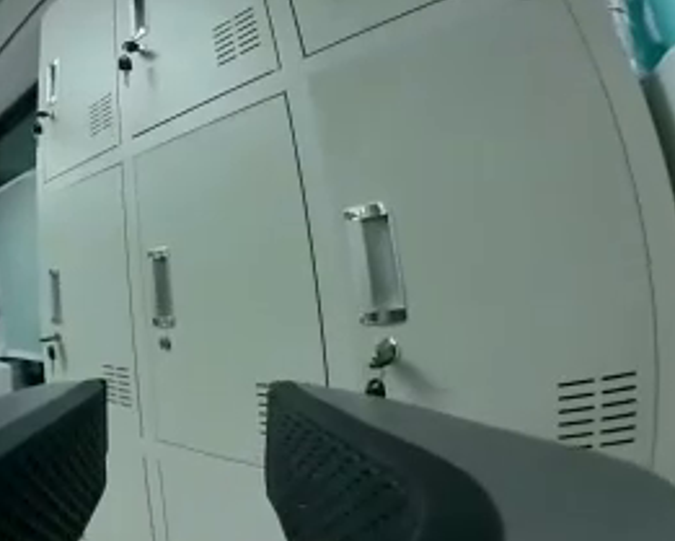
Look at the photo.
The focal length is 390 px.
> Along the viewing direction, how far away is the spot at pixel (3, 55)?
The spot at pixel (3, 55) sits about 147.2 cm away.
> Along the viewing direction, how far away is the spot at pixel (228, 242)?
The spot at pixel (228, 242) sits about 44.8 cm away.
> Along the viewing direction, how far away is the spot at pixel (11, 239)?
The spot at pixel (11, 239) sits about 204.4 cm away.
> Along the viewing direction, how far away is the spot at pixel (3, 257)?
The spot at pixel (3, 257) sits about 208.5 cm away.
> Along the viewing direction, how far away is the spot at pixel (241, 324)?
The spot at pixel (241, 324) sits about 44.6 cm away.
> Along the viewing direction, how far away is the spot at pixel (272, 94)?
The spot at pixel (272, 94) sits about 41.5 cm away.
